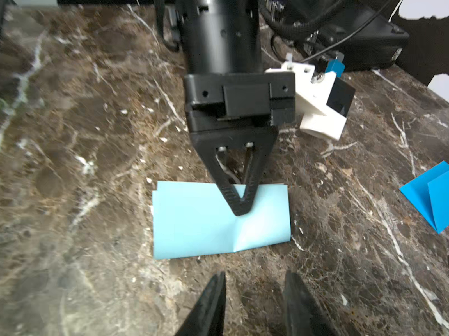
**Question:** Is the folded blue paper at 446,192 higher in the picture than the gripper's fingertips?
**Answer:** Yes.

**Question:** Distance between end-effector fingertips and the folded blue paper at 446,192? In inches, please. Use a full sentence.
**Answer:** Distance from the claw tips to the folded blue paper at 446,192 is estimated at 10.6 inches.

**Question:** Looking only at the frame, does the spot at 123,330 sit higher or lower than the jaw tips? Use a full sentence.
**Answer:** In the frame, the spot at 123,330 appears lower than the jaw tips.

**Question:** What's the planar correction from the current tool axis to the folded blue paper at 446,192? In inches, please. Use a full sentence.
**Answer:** Aligning the claw with the folded blue paper at 446,192 in the gripper frame takes 9.1 inches to the right and 1.3 inches down.

